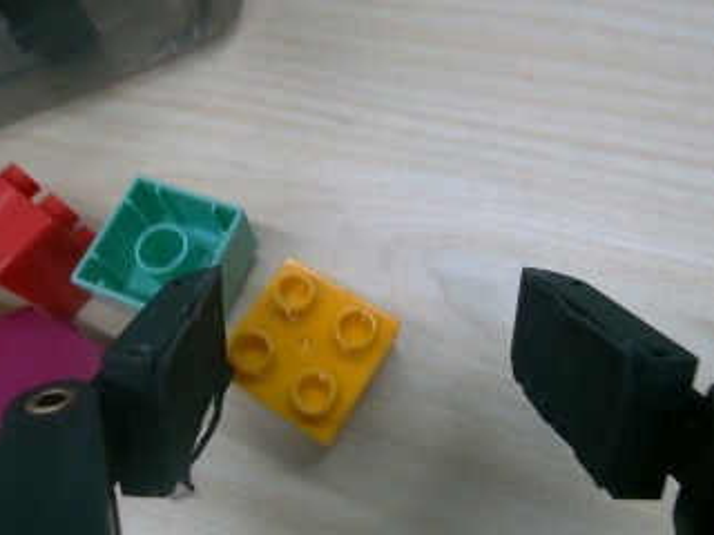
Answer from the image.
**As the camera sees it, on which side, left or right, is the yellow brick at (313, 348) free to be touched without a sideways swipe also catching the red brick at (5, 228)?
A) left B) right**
B) right

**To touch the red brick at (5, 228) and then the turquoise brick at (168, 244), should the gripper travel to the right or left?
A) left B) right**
B) right

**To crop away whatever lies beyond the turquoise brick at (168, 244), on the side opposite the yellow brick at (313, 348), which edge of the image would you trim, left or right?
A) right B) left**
B) left

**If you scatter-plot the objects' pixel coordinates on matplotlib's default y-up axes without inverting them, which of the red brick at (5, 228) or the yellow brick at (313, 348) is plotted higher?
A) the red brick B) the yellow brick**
B) the yellow brick

